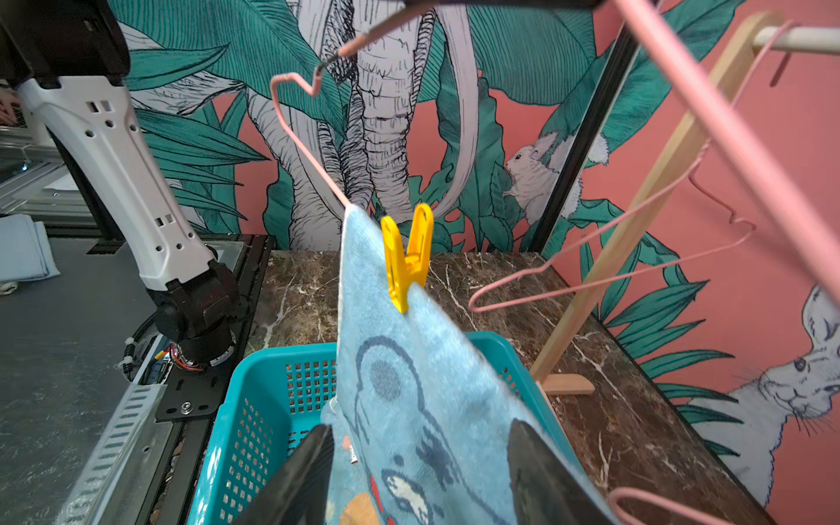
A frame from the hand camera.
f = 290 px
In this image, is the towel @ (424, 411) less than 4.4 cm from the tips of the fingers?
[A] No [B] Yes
A
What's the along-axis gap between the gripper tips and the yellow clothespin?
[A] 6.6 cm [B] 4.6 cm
A
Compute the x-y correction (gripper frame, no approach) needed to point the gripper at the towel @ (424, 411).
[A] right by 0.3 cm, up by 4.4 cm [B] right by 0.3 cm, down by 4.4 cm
B
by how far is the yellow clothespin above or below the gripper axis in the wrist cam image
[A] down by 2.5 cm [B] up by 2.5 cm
B
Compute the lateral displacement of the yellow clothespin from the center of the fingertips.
left by 0.6 cm
